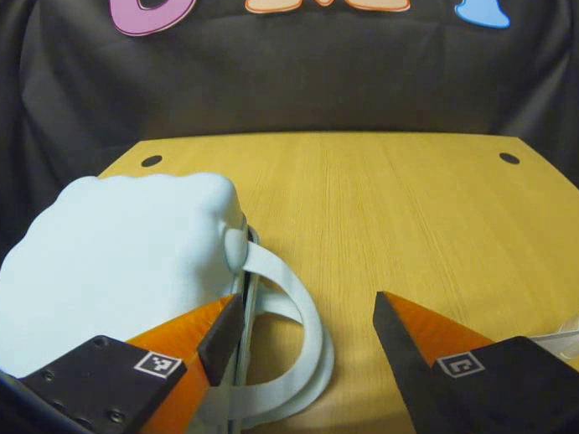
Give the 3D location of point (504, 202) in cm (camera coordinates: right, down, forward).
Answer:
(36.9, -1.6, 35.4)

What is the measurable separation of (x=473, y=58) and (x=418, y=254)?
517 millimetres

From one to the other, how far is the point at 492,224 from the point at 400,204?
154 millimetres

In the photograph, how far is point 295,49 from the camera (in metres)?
0.433

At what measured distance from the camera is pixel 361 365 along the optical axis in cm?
20.7

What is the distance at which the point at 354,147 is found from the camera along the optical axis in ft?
1.762

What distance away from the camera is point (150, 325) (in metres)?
0.132

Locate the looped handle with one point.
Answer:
(301, 325)

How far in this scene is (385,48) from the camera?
41.4 centimetres

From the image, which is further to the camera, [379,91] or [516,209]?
[379,91]

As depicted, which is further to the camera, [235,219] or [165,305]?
[235,219]

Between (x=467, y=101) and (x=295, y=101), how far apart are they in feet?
1.359

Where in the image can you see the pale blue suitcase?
[109,276]

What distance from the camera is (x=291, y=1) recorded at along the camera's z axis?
348 millimetres

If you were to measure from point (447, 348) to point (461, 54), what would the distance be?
0.637 meters

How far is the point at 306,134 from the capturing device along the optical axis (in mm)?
595

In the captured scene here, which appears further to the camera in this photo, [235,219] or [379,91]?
[379,91]

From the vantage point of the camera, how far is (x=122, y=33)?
1.284 feet

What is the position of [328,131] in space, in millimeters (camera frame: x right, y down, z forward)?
(90, -227, 597)
